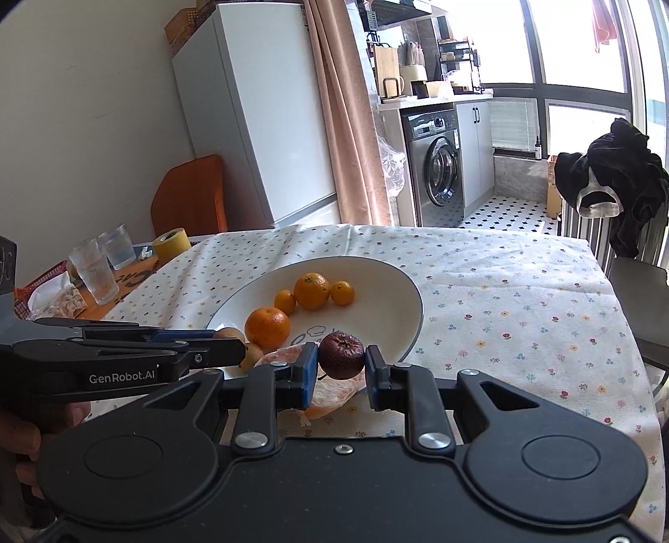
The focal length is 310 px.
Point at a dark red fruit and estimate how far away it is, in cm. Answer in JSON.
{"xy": [340, 351], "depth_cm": 12.7}
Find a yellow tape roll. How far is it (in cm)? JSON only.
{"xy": [168, 246], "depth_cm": 56.1}
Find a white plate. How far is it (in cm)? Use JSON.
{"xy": [384, 315], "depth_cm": 29.2}
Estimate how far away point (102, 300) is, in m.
0.48
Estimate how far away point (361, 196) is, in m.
1.28
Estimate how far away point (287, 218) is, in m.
1.13
